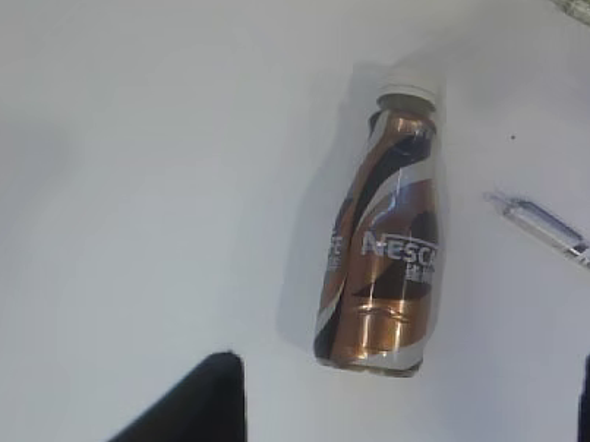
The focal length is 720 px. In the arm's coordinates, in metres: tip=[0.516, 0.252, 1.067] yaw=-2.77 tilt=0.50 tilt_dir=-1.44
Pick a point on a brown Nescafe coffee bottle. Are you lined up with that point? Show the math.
Brown Nescafe coffee bottle: pixel (375, 311)
Going straight down, the gripper lands at: (345, 333)
Offset right in the image ≈ 0.015 m
Offset up in the image ≈ 0.011 m
Image right, in the arm's axes = (cos(yaw), sin(yaw)) = (cos(-2.77), sin(-2.77)) = (-0.932, -0.363)
Image up, in the arm's axes = (-sin(yaw), cos(yaw)) = (0.363, -0.932)
Move = offset right × image right + offset up × image up = 0.015 × (-0.932, -0.363) + 0.011 × (0.363, -0.932) = (-0.010, -0.016) m
Target = tip + move = (0.516, 0.252) + (-0.010, -0.016) = (0.506, 0.236) m
Length of the move = √((-0.010)² + (-0.016)²) = 0.019 m
Lined up (within 0.02 m)? 0.019 < 0.02, so yes
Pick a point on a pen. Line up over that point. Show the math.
Pen: pixel (586, 9)
Going straight down, the gripper lands at: (345, 333)
Offset right in the image ≈ 0.146 m
Offset up in the image ≈ 0.192 m
Image right, in the arm's axes = (cos(yaw), sin(yaw)) = (cos(-2.77), sin(-2.77)) = (-0.932, -0.363)
Image up, in the arm's axes = (-sin(yaw), cos(yaw)) = (0.363, -0.932)
Move = offset right × image right + offset up × image up = 0.146 × (-0.932, -0.363) + 0.192 × (0.363, -0.932) = (-0.066, -0.232) m
Target = tip + move = (0.516, 0.252) + (-0.066, -0.232) = (0.450, 0.020) m
Length of the move = √((-0.066)² + (-0.232)²) = 0.241 m
Lined up already (within 0.02 m)? 0.241 ≥ 0.02, so no
